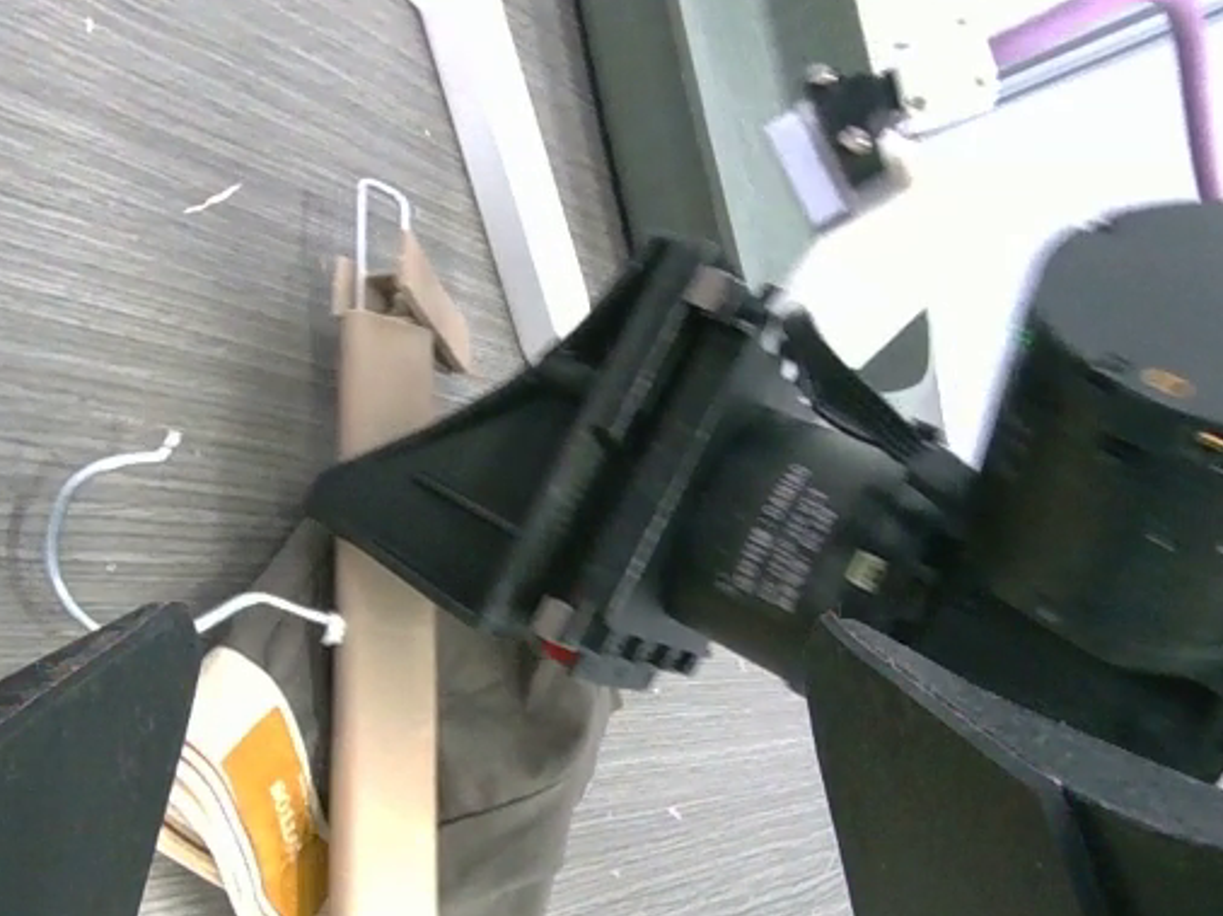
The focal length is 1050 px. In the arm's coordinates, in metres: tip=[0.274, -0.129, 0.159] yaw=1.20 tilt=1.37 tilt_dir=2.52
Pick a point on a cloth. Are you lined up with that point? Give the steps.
Cloth: at (523, 716)
Going straight down, the gripper lands at: (10, 746)
Offset right in the picture ≈ 0.139 m
Offset up in the picture ≈ 0.022 m
Picture right, in the arm's axes = (cos(yaw), sin(yaw)) = (cos(1.20), sin(1.20)) = (0.362, 0.932)
Picture up, in the arm's axes = (-sin(yaw), cos(yaw)) = (-0.932, 0.362)
Move = offset right × picture right + offset up × picture up = 0.139 × (0.362, 0.932) + 0.022 × (-0.932, 0.362) = (0.030, 0.138) m
Goal = tip + move = (0.274, -0.129) + (0.030, 0.138) = (0.304, 0.009) m
Length of the move = √(0.030² + 0.138²) = 0.141 m
Lined up (within 0.02 m)? 0.141 ≥ 0.02, so no
